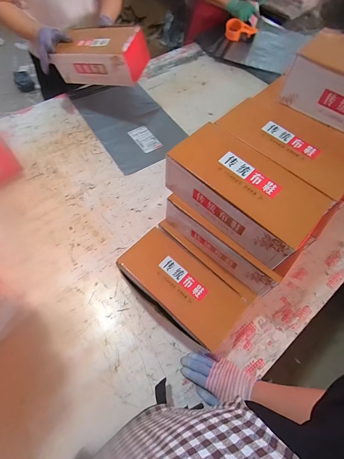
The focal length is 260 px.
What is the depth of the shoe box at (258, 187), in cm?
52.5
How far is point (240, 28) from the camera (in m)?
1.23
